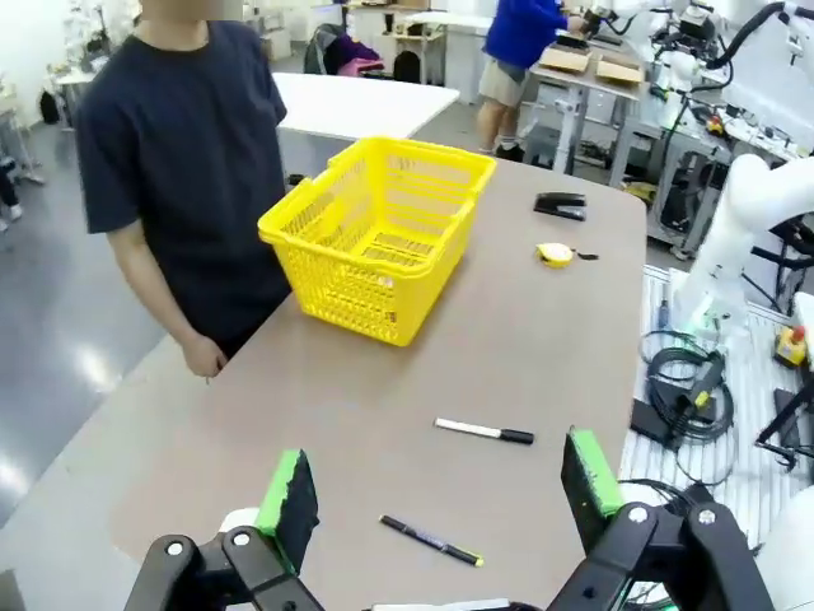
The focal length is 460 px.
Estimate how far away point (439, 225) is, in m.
0.87
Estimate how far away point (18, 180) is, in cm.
310.8
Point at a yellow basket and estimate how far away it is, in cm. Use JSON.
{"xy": [379, 229], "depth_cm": 91.3}
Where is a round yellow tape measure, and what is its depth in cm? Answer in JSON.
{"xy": [555, 253], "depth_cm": 85.9}
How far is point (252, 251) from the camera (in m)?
0.77
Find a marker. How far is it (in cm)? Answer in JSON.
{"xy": [485, 432], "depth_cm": 60.6}
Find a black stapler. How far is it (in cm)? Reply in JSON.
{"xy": [560, 203], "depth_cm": 96.6}
